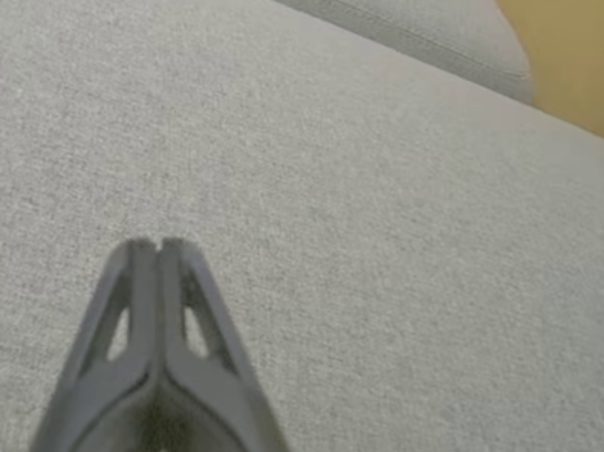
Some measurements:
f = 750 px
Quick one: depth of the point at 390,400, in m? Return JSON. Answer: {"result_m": 0.248}
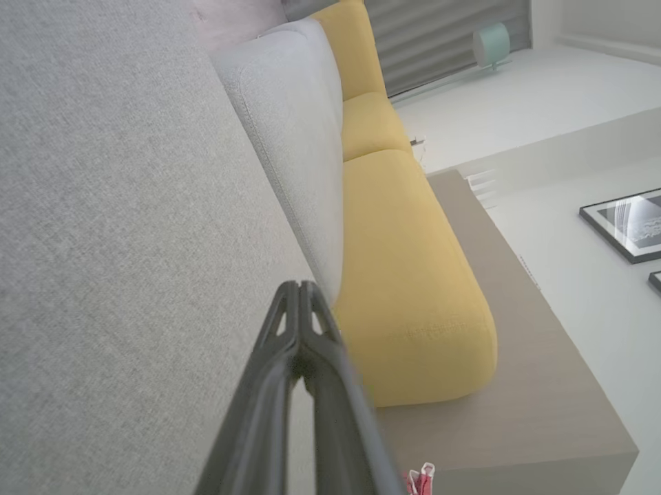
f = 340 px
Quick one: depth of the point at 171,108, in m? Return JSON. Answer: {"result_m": 0.238}
